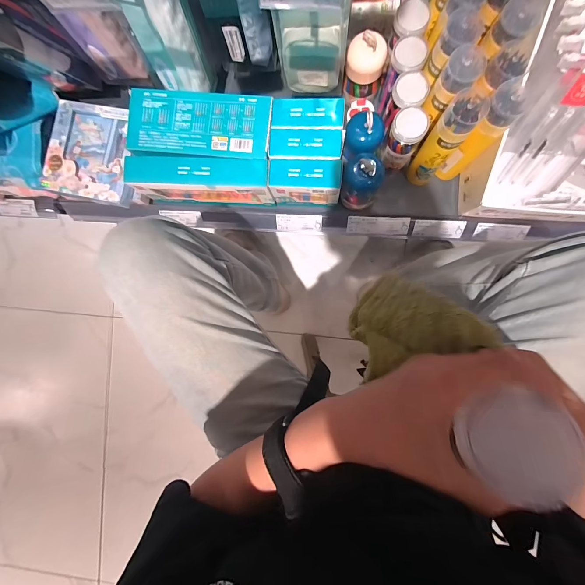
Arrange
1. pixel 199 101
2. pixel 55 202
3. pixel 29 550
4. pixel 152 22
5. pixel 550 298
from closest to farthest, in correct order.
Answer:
pixel 550 298 → pixel 152 22 → pixel 199 101 → pixel 55 202 → pixel 29 550

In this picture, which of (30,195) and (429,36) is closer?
(429,36)

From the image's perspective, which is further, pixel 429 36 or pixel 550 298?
pixel 429 36

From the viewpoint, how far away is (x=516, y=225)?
54.2cm

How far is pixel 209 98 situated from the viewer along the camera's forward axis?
0.505 m

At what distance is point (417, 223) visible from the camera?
0.561 metres

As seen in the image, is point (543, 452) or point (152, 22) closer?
point (543, 452)

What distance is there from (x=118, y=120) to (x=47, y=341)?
672 millimetres

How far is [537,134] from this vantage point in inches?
17.17

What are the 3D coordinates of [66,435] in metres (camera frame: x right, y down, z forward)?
(-0.720, 0.456, 0.900)

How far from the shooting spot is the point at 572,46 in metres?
0.355

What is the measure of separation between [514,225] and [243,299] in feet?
1.755

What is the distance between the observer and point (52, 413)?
863mm

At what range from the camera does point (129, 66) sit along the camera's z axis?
1.722ft

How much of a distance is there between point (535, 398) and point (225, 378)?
28.7 centimetres

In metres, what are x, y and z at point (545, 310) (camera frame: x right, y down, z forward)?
(0.292, 0.020, 0.326)

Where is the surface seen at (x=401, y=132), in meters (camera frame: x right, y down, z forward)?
(0.174, -0.254, 0.449)

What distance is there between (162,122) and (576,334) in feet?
2.223

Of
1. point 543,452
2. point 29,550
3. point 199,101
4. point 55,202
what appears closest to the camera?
point 543,452

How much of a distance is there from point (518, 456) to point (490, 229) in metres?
0.533

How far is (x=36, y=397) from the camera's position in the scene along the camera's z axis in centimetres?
82.8

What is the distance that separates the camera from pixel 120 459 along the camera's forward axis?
802mm

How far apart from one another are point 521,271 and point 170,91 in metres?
0.638
